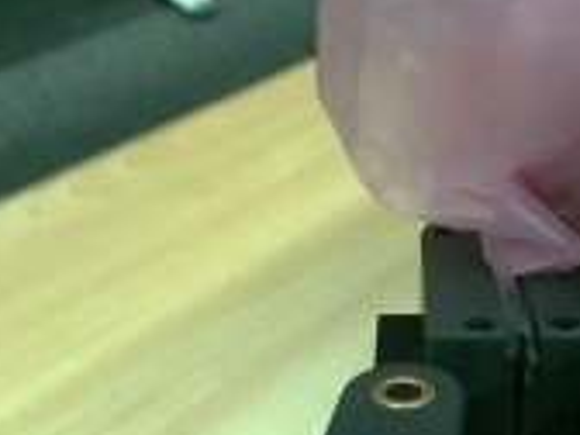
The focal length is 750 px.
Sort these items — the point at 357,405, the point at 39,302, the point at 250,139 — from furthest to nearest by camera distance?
the point at 250,139 > the point at 39,302 > the point at 357,405

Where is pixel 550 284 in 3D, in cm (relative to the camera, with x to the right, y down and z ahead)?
(3.3, 0.8, 9.0)

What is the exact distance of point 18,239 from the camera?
0.34 meters

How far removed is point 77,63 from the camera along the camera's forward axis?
1.68 meters

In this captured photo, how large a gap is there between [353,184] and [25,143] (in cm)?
124.9

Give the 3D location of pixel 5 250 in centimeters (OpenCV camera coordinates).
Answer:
(-11.4, 1.4, 33.3)

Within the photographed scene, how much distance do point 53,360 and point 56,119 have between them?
4.331 feet

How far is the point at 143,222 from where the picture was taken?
34.0 centimetres

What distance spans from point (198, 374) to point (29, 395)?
0.06 metres

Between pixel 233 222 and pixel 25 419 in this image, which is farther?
pixel 233 222

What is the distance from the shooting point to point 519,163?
103 millimetres

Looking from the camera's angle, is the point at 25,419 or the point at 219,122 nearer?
the point at 25,419

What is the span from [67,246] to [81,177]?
45 millimetres

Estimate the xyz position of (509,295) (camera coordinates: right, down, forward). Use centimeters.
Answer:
(2.8, 1.0, 9.2)

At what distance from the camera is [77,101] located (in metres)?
1.57

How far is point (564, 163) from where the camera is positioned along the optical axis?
0.10 m

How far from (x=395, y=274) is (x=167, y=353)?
0.308 ft

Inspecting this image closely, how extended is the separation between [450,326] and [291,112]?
0.32m

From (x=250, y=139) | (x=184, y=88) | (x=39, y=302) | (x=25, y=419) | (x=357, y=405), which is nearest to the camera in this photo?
(x=357, y=405)

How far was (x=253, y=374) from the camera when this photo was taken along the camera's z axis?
0.902 ft

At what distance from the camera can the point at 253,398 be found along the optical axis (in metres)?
0.27

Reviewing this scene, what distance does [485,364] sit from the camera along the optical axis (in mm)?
80
